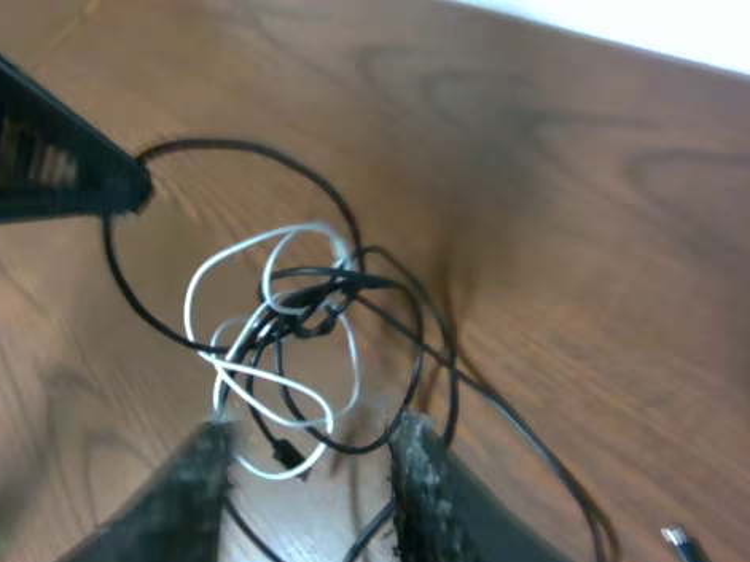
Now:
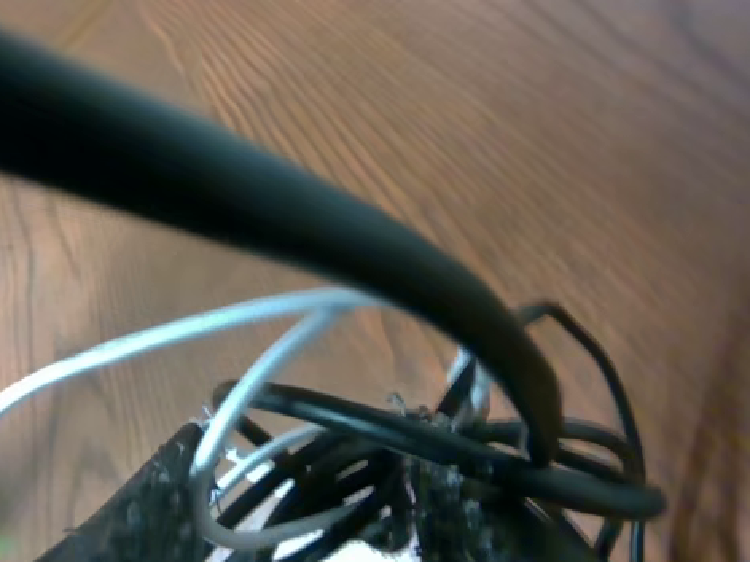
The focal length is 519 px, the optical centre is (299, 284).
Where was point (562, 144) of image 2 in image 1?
[382, 168]
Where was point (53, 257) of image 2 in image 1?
[13, 303]
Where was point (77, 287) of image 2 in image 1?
[45, 320]
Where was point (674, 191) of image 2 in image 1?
[441, 186]
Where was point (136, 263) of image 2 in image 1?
[98, 291]
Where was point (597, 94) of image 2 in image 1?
[396, 138]
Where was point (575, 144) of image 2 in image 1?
[389, 167]
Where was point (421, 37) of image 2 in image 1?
[286, 111]
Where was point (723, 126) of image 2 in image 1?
[458, 150]
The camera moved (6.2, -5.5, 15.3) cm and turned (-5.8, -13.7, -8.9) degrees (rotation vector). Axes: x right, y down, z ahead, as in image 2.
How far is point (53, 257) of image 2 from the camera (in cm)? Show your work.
Match in image 1: (13, 303)
Lens distortion: small
With the camera's turn undone = (13, 303) rotated by (5.8, 13.7, 8.9) degrees = (161, 220)
Parallax in x = 161 - 53 = 108 px
Pixels from centre = 161 - 299 = -138 px
Depth = (focal length * move right - pixels from centre * move ahead) / parallax = (519 * 6.2 - (-138) * 15.3) / 108 = (3217.8 - (-2111.4)) / 108 = 5329.2 / 108 = 49.3 cm
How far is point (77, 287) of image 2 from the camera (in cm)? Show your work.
Match in image 1: (45, 320)
Lens distortion: small
With the camera's turn undone = (45, 320) rotated by (5.8, 13.7, 8.9) degrees = (186, 239)
Parallax in x = 186 - 77 = 109 px
Pixels from centre = 186 - 299 = -113 px
Depth = (focal length * move right - pixels from centre * move ahead) / parallax = (519 * 6.2 - (-113) * 15.3) / 109 = (3217.8 - (-1728.9)) / 109 = 4946.7 / 109 = 45.4 cm
